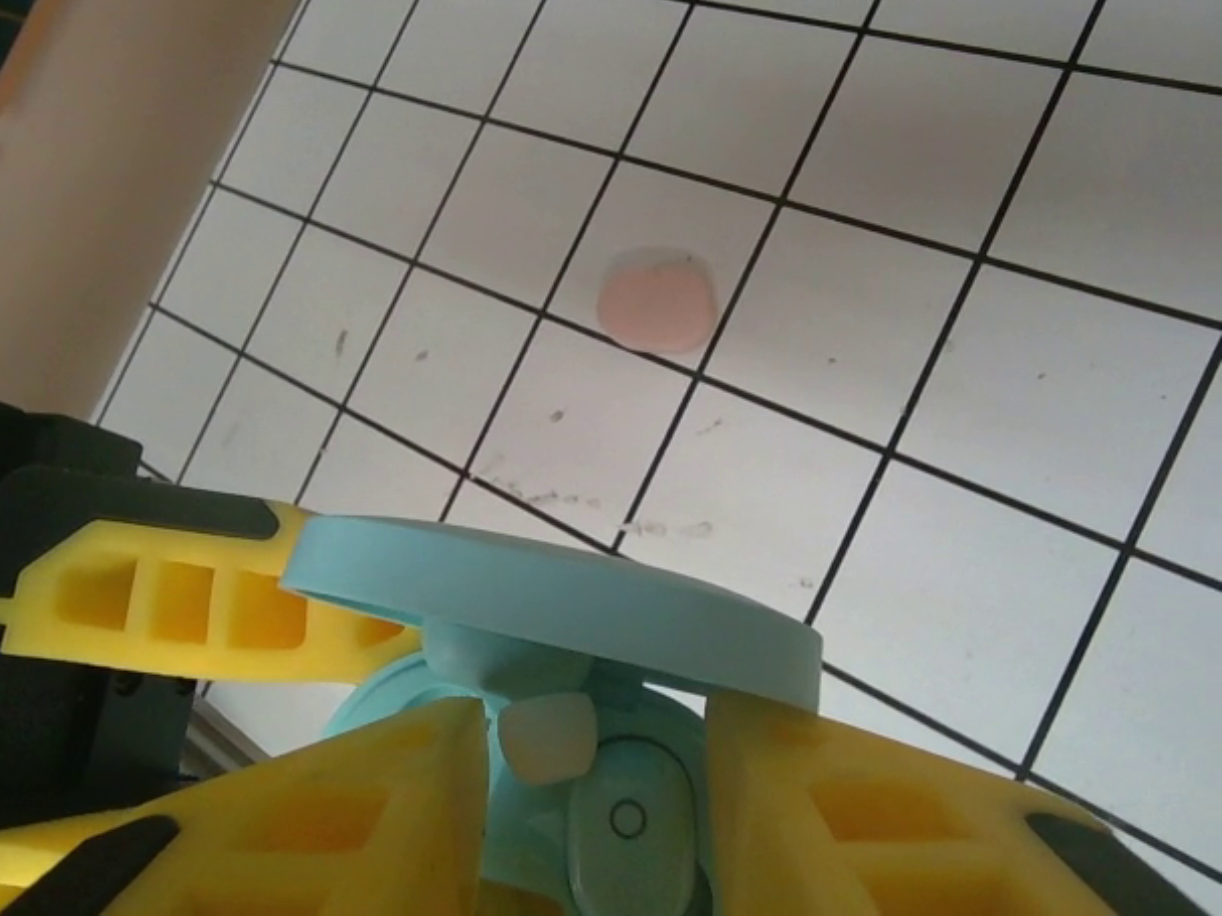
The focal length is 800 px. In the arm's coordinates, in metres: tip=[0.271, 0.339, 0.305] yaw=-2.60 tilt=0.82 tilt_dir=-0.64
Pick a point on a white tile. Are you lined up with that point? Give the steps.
White tile: pixel (1057, 391)
Spot straight below the gripper: (594, 734)
Gap right in the picture: about 0.104 m
Gap up in the picture: about 0.120 m
Picture right, in the arm's axes = (cos(yaw), sin(yaw)) = (cos(-2.60), sin(-2.60)) = (-0.857, -0.516)
Picture up, in the arm's axes = (-sin(yaw), cos(yaw)) = (0.516, -0.857)
Move = gap right * picture right + gap up * picture up = 0.104 * (-0.857, -0.516) + 0.120 * (0.516, -0.857) = (-0.027, -0.157) m
Target = tip + move = (0.271, 0.339) + (-0.027, -0.157) = (0.244, 0.182) m
Length of the move = sqrt((-0.027)^2 + (-0.157)^2) = 0.159 m
Lined up (within 0.02 m)? 0.159 >= 0.02, so no
